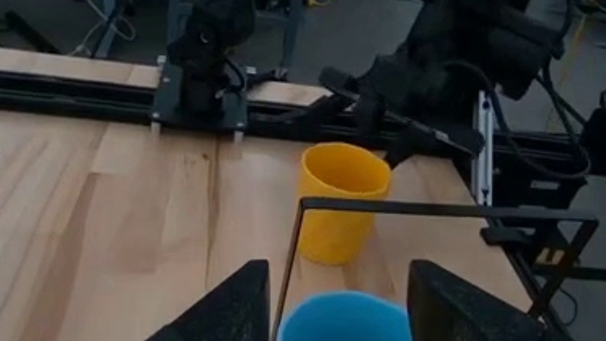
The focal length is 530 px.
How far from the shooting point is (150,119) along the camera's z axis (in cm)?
69.9

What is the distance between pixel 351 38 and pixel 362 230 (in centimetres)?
337.7

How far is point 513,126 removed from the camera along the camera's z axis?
0.875m

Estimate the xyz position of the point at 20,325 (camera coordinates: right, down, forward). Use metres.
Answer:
(-0.226, 0.124, 0.413)

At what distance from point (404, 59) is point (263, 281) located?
1.576ft

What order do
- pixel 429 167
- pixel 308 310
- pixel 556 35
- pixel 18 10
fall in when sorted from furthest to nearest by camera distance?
pixel 18 10, pixel 429 167, pixel 556 35, pixel 308 310

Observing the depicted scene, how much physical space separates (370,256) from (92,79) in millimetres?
482

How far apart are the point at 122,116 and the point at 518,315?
26.77 inches

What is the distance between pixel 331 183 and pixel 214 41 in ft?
0.742

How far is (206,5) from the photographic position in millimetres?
620

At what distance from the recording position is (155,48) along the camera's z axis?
3.197m

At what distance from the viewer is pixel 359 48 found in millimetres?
3592

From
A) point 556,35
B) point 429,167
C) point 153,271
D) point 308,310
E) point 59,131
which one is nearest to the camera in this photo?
point 308,310

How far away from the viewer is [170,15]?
3245 mm

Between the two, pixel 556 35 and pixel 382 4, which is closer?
pixel 556 35

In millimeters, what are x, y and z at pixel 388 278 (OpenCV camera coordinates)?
(88, 110, 537)

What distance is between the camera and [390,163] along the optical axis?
561mm

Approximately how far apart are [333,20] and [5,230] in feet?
12.227

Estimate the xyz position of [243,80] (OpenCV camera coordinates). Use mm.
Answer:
(-82, -122, 732)

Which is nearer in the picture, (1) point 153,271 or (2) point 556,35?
(1) point 153,271

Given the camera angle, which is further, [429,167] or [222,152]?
[429,167]

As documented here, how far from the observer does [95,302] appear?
0.445m

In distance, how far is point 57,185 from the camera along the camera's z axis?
0.567 m
